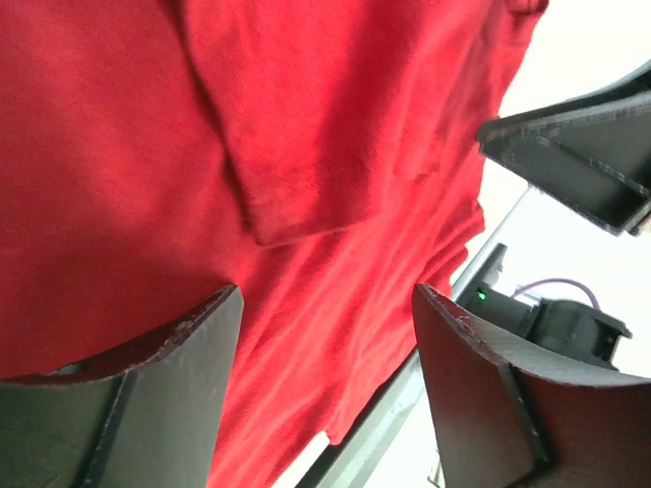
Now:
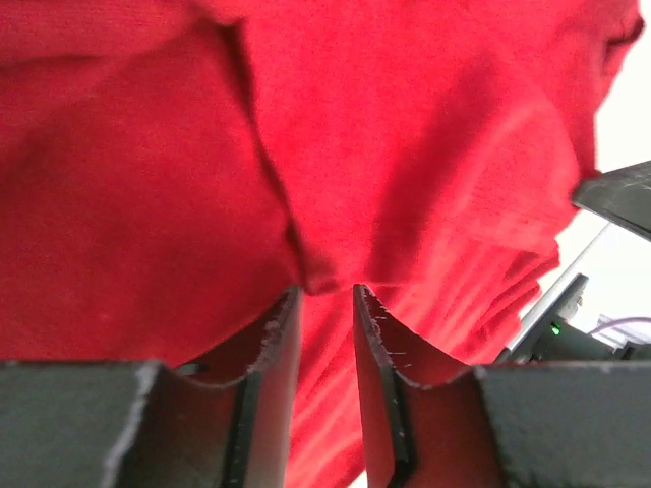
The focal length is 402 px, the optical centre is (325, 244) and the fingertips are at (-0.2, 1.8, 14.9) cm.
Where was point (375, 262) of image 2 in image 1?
[324, 207]
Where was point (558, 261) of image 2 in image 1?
[483, 226]
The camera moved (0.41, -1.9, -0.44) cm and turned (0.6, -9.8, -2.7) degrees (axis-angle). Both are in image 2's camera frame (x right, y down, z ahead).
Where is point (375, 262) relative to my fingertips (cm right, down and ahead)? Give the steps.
Same point in image 1: (324, 207)
Lens distortion: small
Corrected for the turn = (324, 207) rotated by (-0.6, 9.8, 2.7) degrees = (395, 212)
Shift in y = 212 − 262 = -50 px
Pixels from centre = 212 − 244 = -32 px
Depth = (focal length × move down − pixels from centre × move ahead) / shift = (402 × (-1.9) − (-32) × (-0.44)) / (-50) = (-763.8 − 14.08) / (-50) = -777.88 / (-50) = 15.6 cm
Right of the camera = (x − centre x) × depth / focal length = (375 − 325) × 15.6 / 402 = 1.9 cm
Down from the camera = (y − centre y) × depth / focal length = (262 − 244) × 15.6 / 402 = 0.7 cm
From the fingertips = (right, down, depth) − fingertips = (1.9, 0.7, 15.6) − (-0.2, 1.8, 14.9) = (2.1, -1.1, 0.7) cm
Between the fingers? maybe
